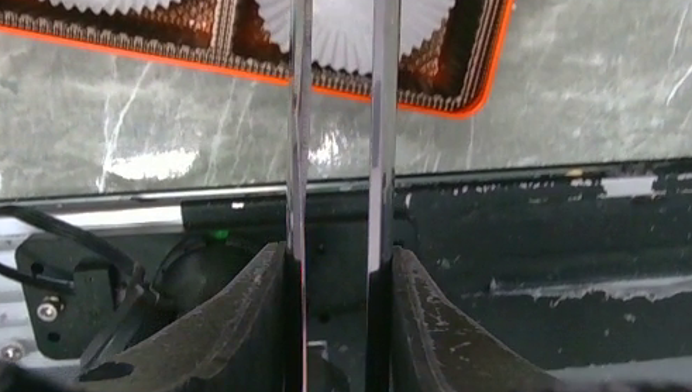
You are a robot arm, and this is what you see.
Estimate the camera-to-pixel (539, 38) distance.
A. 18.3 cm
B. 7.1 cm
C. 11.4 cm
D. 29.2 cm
D.
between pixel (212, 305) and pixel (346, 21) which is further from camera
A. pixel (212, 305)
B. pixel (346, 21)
B.
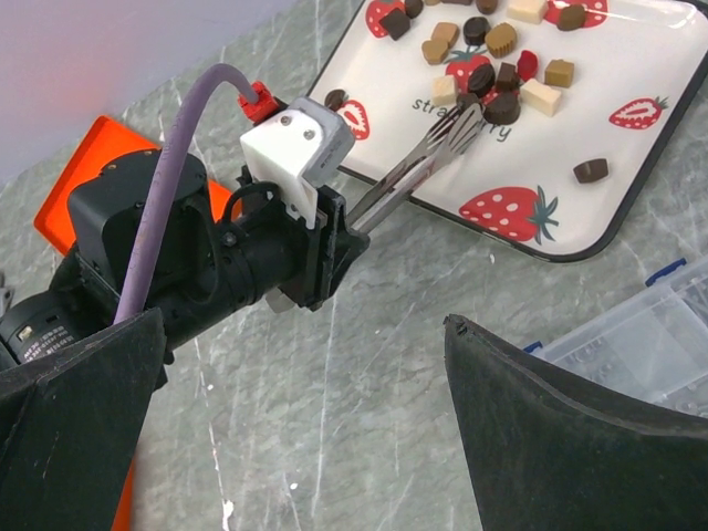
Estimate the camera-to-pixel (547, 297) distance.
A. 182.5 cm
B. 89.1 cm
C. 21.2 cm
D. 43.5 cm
D.
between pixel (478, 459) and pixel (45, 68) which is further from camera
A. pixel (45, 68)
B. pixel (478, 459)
A.
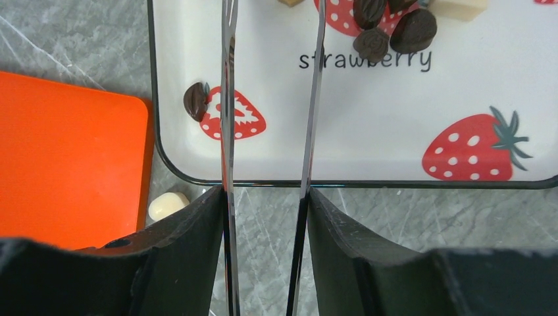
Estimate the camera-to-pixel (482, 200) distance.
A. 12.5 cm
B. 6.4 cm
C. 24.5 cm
C.
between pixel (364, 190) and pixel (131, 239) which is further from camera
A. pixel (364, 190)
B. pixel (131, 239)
A.
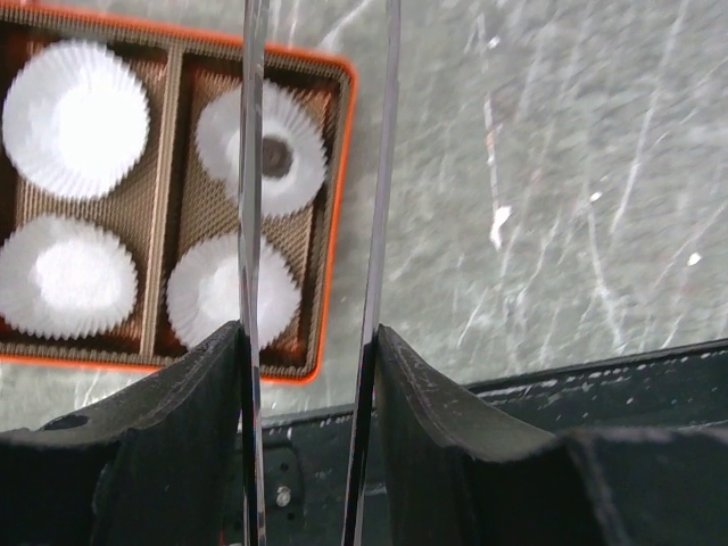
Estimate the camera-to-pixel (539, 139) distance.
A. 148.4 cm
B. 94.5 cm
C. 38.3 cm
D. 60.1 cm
C.
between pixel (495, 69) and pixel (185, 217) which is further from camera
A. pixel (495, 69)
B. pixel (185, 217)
A.
